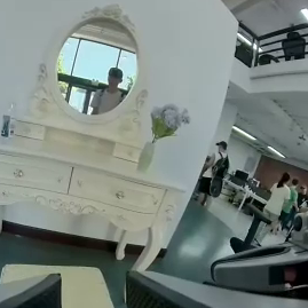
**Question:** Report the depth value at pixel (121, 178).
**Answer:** The depth is 25.7 inches.

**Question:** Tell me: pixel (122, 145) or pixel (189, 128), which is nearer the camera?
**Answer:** Pixel (122, 145) is the nearer one.

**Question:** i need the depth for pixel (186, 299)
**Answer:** 2.7 inches.

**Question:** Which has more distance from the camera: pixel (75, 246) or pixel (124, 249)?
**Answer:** The more distant is pixel (124, 249).

